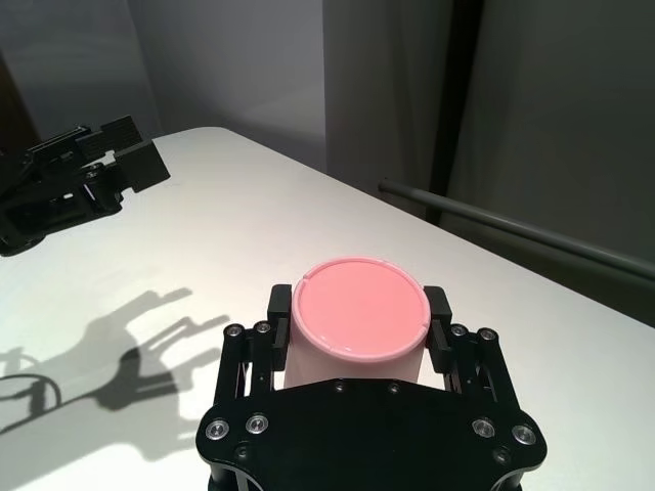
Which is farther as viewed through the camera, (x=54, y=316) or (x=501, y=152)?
(x=501, y=152)

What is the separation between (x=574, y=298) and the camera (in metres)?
0.341

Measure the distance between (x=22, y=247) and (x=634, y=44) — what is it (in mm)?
768

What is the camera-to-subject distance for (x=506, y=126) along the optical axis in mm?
759

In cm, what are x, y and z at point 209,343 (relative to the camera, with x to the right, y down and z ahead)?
(-9.1, 7.0, 30.3)

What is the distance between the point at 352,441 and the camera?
0.320 feet

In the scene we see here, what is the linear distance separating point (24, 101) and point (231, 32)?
480mm

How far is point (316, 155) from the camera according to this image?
2.028ft

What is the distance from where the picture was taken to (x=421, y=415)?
0.341ft

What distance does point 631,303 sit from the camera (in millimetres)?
734

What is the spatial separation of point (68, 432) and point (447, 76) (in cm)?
83.4

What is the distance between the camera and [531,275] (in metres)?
0.366

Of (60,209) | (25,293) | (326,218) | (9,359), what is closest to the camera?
(60,209)

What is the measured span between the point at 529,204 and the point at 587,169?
12.5cm

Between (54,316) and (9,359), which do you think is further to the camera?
(54,316)

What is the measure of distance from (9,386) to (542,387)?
361 millimetres

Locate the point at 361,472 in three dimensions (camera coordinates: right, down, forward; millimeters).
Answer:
(7, 50, 91)

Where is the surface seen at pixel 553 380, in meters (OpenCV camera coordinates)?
(0.153, 0.089, 0.274)

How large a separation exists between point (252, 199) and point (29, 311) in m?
0.246

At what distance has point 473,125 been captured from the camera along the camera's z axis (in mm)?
813

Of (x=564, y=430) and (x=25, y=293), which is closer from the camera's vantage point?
(x=564, y=430)

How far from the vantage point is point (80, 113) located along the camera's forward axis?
0.868m

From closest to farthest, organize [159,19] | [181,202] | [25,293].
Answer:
[25,293], [181,202], [159,19]
